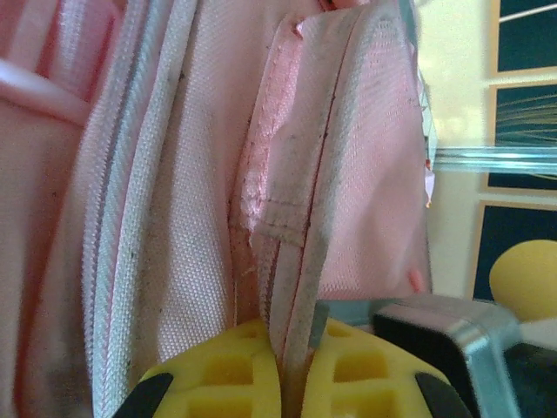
### farther from camera: the spot at pixel (430, 14) than the spot at pixel (310, 120)? Reply YES or NO.
YES

### How far does the camera sit from the spot at pixel (158, 84)? No need to be exact. Spell it out.
eight centimetres

### Quick one: depth of the spot at pixel (225, 307)? No need to be exact. Spell it out.
nine centimetres

